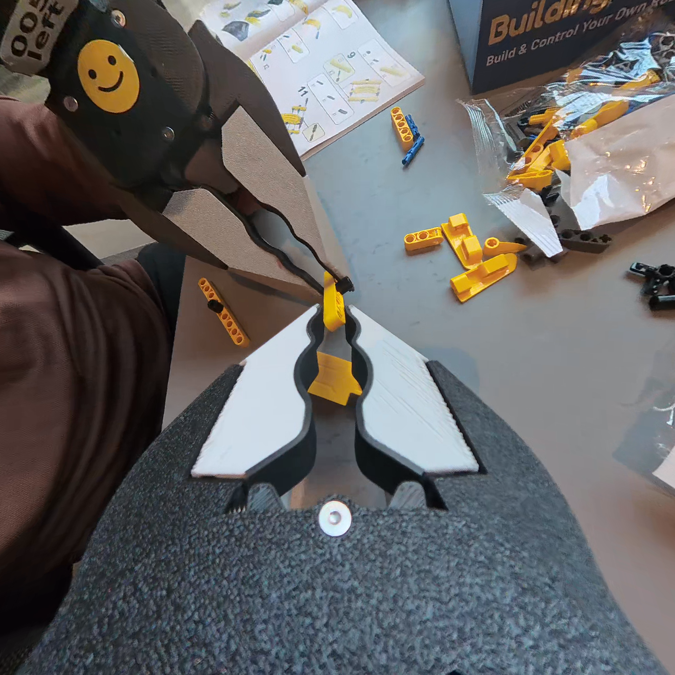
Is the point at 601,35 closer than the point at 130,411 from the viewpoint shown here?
Yes

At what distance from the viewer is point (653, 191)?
13.1 centimetres

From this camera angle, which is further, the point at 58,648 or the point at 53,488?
the point at 53,488

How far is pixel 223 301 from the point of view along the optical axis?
8.42 inches

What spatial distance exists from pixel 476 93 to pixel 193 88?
0.650 feet

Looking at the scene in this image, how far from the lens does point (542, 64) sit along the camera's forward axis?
19.2cm

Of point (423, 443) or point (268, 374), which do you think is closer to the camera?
point (423, 443)

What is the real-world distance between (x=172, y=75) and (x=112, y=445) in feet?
0.970

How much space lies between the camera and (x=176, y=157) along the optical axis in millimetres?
139

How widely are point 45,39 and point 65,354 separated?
23.2 centimetres

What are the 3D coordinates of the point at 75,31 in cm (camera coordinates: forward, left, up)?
(11.6, 10.7, 12.5)

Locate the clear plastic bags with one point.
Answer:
(602, 153)

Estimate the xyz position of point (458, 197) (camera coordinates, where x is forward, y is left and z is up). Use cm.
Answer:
(18.7, -8.0, 9.3)

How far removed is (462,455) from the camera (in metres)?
0.067

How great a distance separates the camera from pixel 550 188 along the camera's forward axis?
0.514 feet

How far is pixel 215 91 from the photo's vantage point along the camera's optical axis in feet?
0.421

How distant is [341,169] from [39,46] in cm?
16.7

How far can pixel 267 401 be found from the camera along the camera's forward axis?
0.266ft
